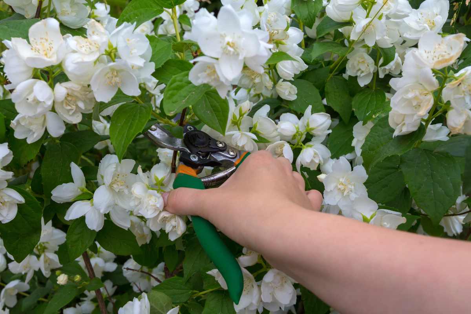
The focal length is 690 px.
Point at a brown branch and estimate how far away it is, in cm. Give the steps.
Position in the image: (175, 152)
Opposite edges: (172, 172), (184, 108)
Span in the image = sqrt((184 - 172)^2 + (172 - 108)^2) = 65 px
True span: about 6.8 cm
Distance from the camera = focal length * true span / span in the image = 690 * 6.8 / 65 = 72.2 cm
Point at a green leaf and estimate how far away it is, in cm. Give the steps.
Position in the image: (431, 180)
Opposite edges: (416, 148), (446, 212)
Span in the image = sqrt((446 - 416)^2 + (212 - 148)^2) = 71 px
True span: about 6.6 cm
Distance from the camera = focal length * true span / span in the image = 690 * 6.6 / 71 = 64.1 cm
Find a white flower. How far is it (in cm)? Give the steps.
Position in the image: (114, 183)
Opposite edges: (106, 212), (117, 156)
Span in the image = sqrt((117 - 106)^2 + (212 - 156)^2) = 57 px
True span: about 5.6 cm
Distance from the camera = focal length * true span / span in the image = 690 * 5.6 / 57 = 67.8 cm
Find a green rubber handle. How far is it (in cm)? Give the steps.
Position in the image: (214, 243)
Opposite edges: (181, 173), (238, 303)
Span in the image = sqrt((238 - 181)^2 + (303 - 173)^2) = 142 px
True span: about 12.6 cm
Distance from the camera = focal length * true span / span in the image = 690 * 12.6 / 142 = 61.2 cm
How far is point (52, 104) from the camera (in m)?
0.608
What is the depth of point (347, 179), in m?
0.679
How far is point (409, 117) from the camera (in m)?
0.614
